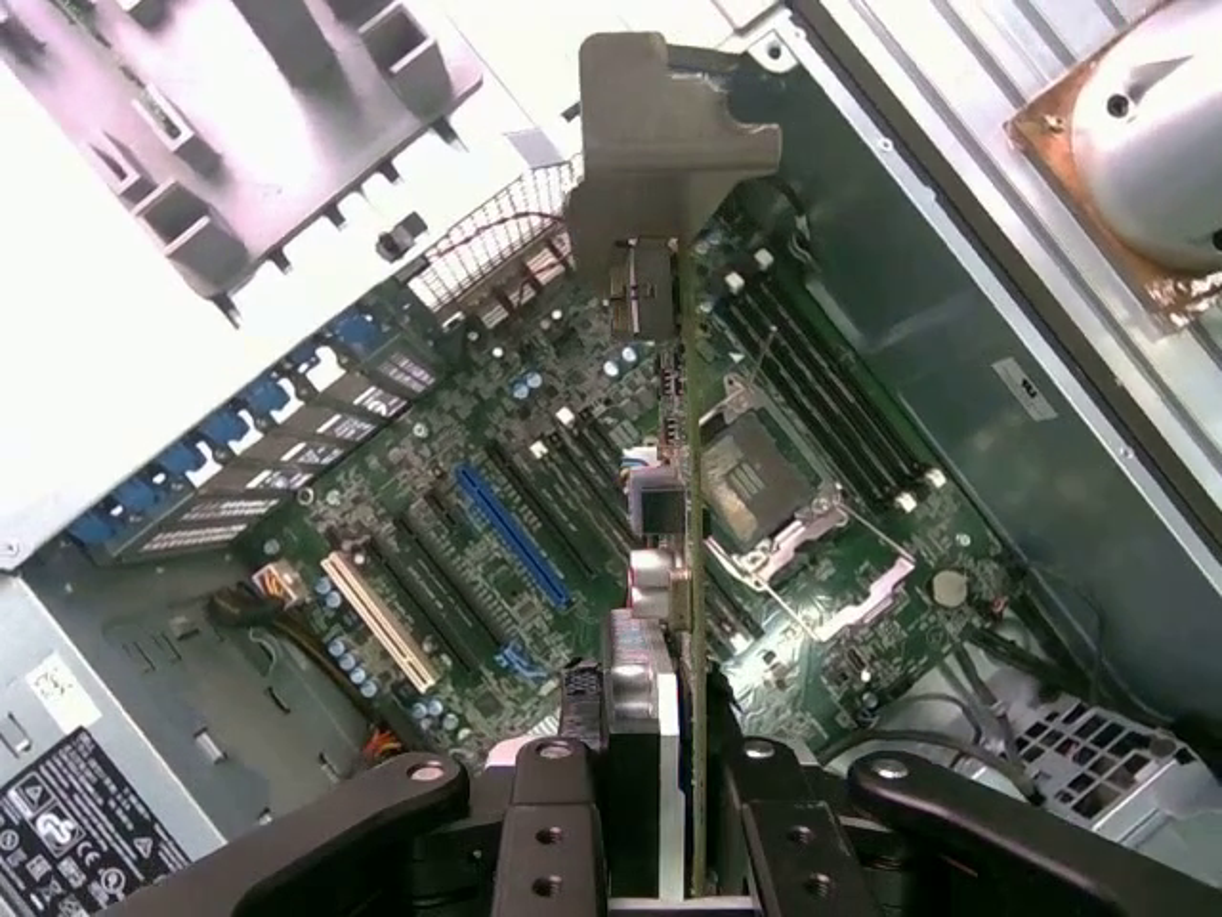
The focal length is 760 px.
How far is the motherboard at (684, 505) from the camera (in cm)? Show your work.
Physical size ≈ 31.8 cm
Opposite edges: (378, 714), (872, 378)
Size in the image = √((872 - 378)² + (714 - 378)²) = 597 px
Depth = focal length · physical size / size in the image = 760 · 31.8 / 597 = 40.5 cm
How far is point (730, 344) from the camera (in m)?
0.409
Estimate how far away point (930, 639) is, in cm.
40.6
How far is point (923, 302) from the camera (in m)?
0.313
